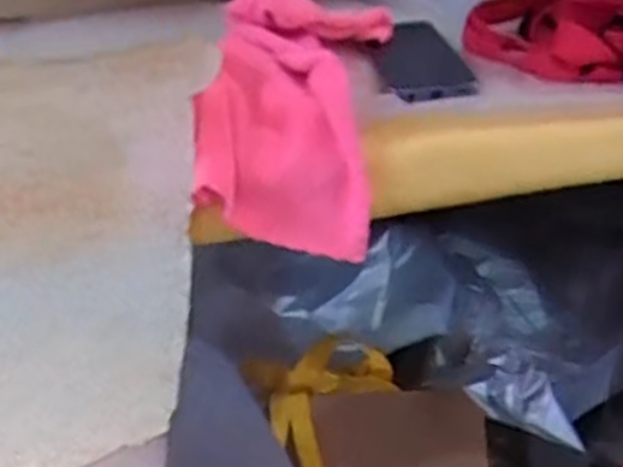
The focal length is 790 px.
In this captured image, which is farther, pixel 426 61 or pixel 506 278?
pixel 506 278

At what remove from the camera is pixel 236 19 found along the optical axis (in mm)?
689

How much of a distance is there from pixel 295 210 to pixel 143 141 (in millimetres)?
117

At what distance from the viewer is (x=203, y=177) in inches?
20.96

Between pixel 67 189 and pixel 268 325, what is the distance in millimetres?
457

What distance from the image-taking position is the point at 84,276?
0.545 metres

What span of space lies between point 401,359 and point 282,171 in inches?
16.48

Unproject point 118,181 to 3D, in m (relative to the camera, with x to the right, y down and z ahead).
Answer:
(-0.135, -0.036, 0.546)

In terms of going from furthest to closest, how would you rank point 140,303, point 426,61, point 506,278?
point 506,278
point 426,61
point 140,303

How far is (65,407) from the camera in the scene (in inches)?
20.23

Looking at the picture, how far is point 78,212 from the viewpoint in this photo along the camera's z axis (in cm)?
54.7

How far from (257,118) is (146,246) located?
4.95 inches

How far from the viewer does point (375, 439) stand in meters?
0.795

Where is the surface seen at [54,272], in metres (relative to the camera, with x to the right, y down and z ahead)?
(-0.179, 0.027, 0.545)

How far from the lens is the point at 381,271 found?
972 mm

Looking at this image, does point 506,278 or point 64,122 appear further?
point 506,278

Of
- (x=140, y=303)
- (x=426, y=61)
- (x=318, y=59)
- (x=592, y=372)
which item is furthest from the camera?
(x=592, y=372)

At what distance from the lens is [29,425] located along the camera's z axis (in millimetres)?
504

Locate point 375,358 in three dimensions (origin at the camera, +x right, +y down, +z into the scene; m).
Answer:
(0.069, 0.134, 0.849)

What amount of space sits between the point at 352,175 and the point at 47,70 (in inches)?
11.96

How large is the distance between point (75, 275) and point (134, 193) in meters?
0.071

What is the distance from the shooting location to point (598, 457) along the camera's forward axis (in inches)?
40.37
